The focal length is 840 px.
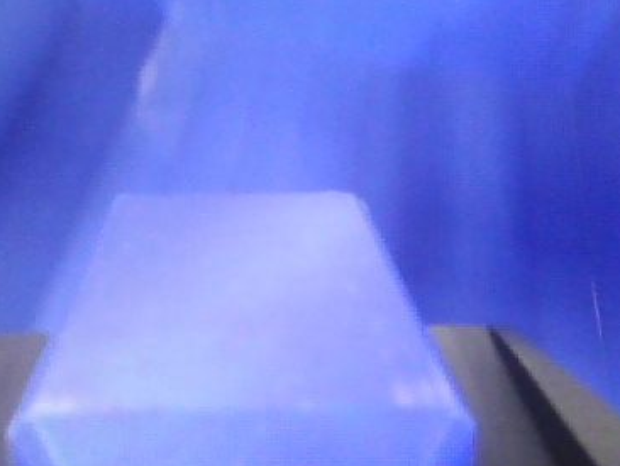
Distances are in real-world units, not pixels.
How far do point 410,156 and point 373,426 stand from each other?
0.397 metres

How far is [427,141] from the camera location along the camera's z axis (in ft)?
1.558

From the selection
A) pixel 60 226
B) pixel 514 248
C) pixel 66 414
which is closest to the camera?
pixel 66 414

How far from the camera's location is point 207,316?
0.088 metres

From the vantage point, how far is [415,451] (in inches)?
3.00

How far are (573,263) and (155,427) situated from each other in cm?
38.6

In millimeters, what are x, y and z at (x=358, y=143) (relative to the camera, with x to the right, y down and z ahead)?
(27, -50, 467)

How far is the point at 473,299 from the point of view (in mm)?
409

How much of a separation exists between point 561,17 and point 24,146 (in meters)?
0.305

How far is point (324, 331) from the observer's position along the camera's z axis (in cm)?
8.6

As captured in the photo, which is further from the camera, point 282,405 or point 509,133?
point 509,133

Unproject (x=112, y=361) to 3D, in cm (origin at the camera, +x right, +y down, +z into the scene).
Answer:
(-1.9, 1.2, 8.0)

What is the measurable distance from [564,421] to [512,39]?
1.420ft

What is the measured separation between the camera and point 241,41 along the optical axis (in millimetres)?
506

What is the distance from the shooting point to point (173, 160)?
44.0 cm

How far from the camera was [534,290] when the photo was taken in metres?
0.418

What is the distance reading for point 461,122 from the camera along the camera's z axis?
0.489 m

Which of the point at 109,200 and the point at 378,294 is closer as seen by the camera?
the point at 378,294

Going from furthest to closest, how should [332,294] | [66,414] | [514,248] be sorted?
[514,248] > [332,294] > [66,414]

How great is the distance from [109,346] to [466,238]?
365 mm

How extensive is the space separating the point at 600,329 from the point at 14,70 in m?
0.312

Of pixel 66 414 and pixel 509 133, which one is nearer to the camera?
pixel 66 414

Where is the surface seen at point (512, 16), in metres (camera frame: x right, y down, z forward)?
(0.114, -0.124, 0.481)
